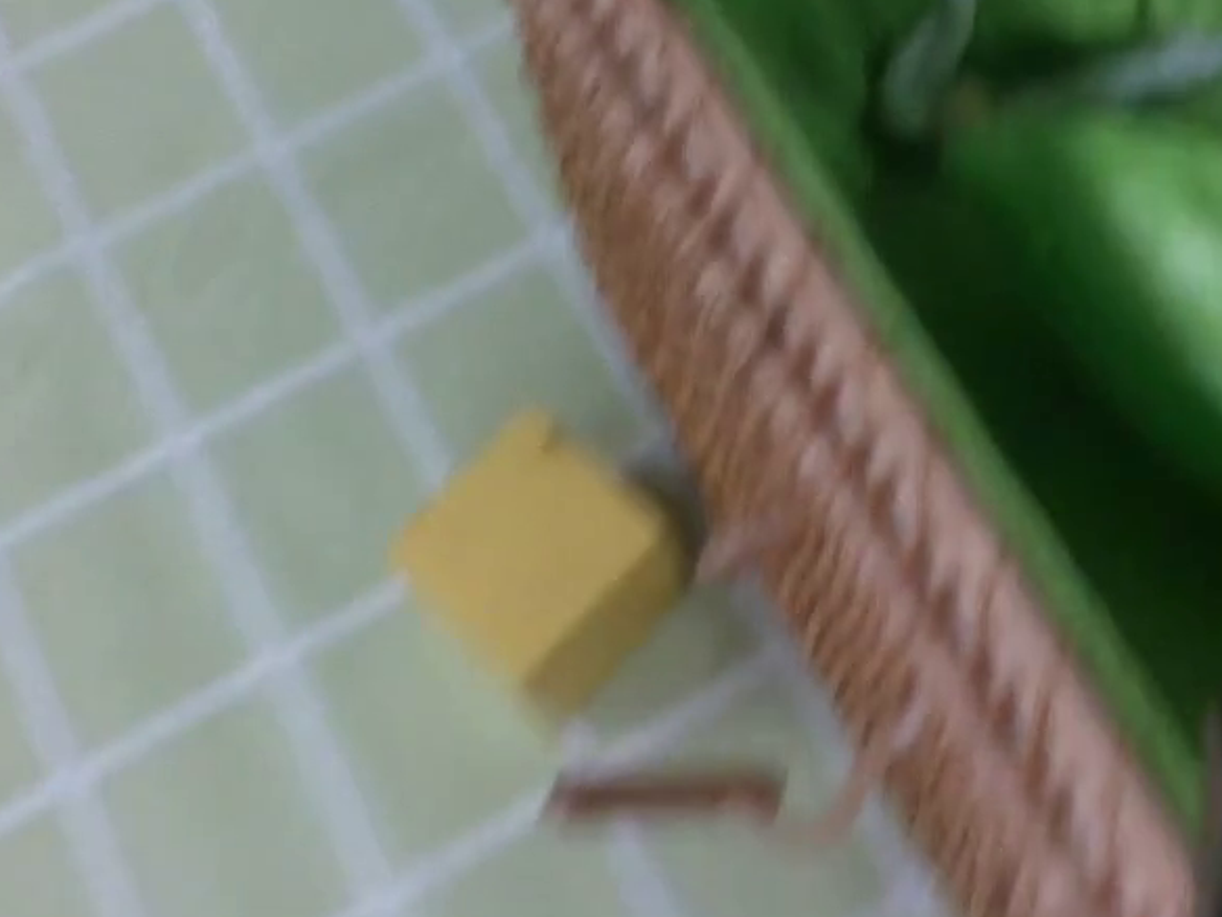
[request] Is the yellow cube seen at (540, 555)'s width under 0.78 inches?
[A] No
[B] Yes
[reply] [A] No
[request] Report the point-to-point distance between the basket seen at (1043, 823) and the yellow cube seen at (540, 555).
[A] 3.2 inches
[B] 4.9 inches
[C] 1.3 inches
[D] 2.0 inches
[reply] [B] 4.9 inches
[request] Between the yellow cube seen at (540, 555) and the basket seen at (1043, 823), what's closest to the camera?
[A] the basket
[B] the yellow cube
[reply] [A] the basket
